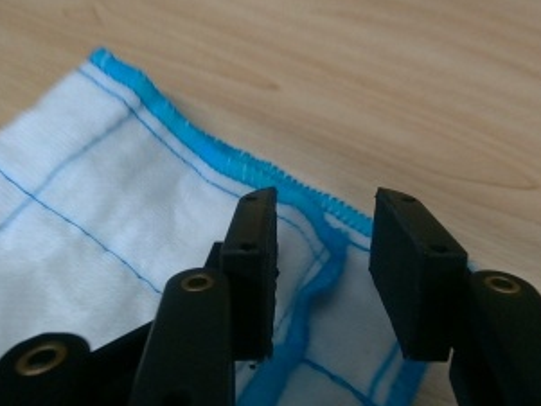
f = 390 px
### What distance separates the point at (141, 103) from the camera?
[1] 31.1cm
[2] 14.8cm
[2]

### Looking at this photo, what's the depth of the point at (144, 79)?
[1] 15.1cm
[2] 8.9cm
[1]

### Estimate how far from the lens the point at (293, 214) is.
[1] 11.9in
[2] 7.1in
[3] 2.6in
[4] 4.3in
[4]

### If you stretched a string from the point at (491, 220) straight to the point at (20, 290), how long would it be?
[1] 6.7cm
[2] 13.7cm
[2]

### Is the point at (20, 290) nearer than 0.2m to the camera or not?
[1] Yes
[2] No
[1]

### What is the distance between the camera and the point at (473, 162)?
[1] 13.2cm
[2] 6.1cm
[1]

